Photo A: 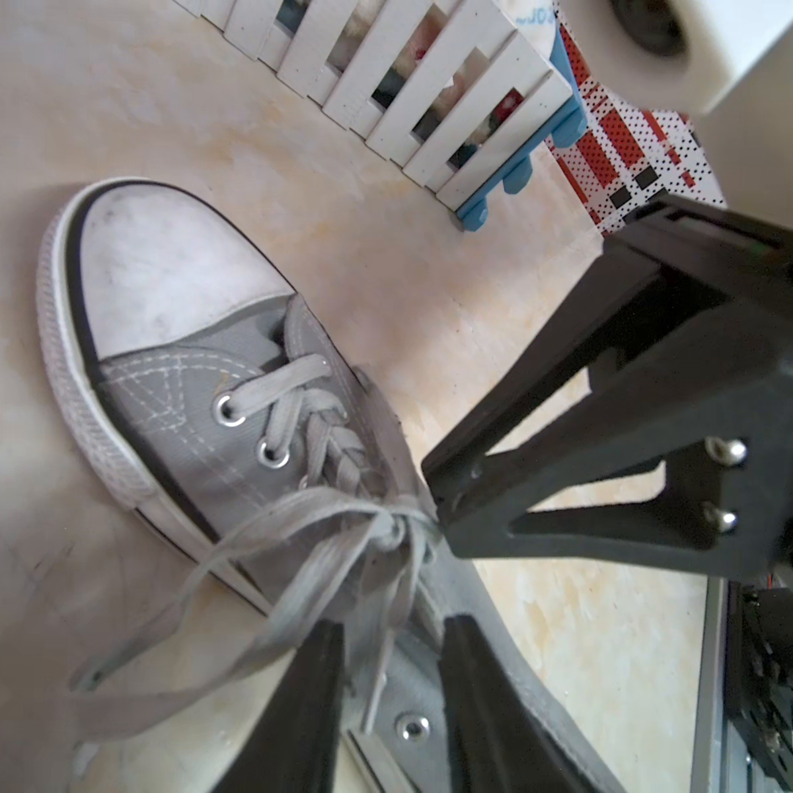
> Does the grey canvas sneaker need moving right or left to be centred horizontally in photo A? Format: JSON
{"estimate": "right"}
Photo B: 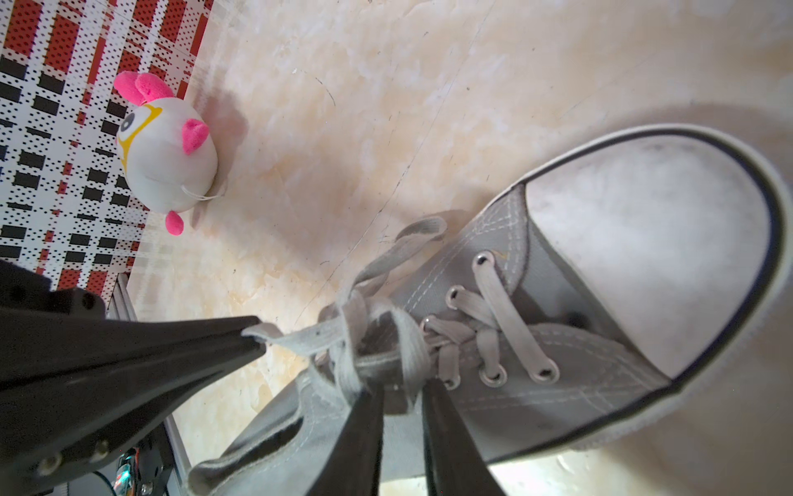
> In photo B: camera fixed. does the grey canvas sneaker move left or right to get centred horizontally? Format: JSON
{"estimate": "left"}
